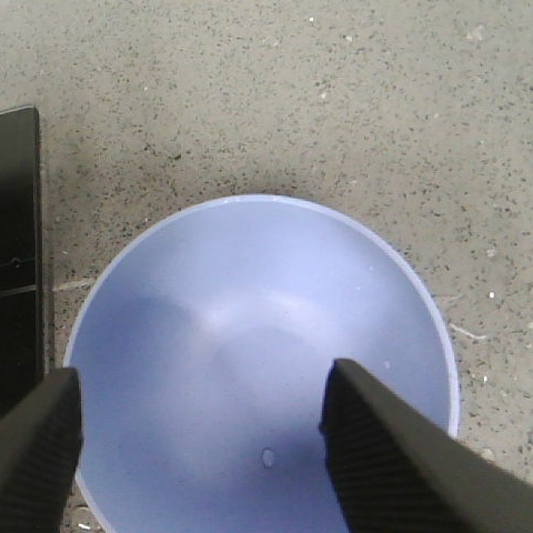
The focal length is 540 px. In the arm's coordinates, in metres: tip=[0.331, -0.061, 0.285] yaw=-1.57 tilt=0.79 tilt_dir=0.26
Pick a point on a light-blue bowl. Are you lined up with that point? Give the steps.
Light-blue bowl: pixel (210, 332)
Where the gripper would land if it went straight down: (294, 442)
Gap right in the image ≈ -0.037 m
Gap up in the image ≈ 0.055 m
Image right, in the arm's axes = (cos(yaw), sin(yaw)) = (cos(-1.57), sin(-1.57)) = (0.001, -1.000)
Image up, in the arm's axes = (-sin(yaw), cos(yaw)) = (1.000, 0.001)
Move = gap right × image right + gap up × image up = -0.037 × (0.001, -1.000) + 0.055 × (1.000, 0.001) = (0.055, 0.037) m
New position = tip + move = (0.331, -0.061) + (0.055, 0.037) = (0.386, -0.024) m
Length of the move = √(0.055² + 0.037²) = 0.066 m
Lined up (within 0.02 m)? 0.066 ≥ 0.02, so no
